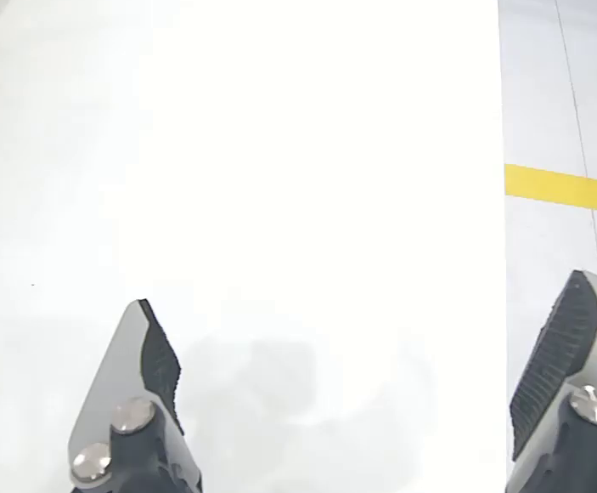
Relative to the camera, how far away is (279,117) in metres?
0.301

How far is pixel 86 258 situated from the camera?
0.261 m

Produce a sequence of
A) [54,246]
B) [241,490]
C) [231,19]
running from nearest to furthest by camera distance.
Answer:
[241,490] < [54,246] < [231,19]

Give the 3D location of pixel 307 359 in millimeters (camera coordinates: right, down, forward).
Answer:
(4, 66, 226)

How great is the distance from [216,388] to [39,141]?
0.676ft

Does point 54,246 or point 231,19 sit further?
point 231,19

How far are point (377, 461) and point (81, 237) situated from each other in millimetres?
214

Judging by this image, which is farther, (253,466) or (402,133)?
(402,133)

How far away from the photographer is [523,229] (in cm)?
85.2

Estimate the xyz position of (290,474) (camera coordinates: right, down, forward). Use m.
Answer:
(-0.005, 0.116, 0.202)

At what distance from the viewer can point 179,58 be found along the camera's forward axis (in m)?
0.326

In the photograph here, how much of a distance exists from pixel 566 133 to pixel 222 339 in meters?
1.172

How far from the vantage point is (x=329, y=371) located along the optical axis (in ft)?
0.730

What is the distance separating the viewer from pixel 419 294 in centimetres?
24.0

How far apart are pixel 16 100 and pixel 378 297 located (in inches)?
11.15

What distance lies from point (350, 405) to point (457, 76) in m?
0.261

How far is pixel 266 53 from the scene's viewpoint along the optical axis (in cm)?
32.7

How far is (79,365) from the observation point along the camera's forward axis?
234 mm

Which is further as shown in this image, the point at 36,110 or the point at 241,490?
the point at 36,110

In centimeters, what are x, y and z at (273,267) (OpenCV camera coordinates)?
(-1.6, 1.7, 25.2)

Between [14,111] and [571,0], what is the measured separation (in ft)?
5.510

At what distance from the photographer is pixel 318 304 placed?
24.0 cm

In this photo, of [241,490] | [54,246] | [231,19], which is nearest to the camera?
[241,490]
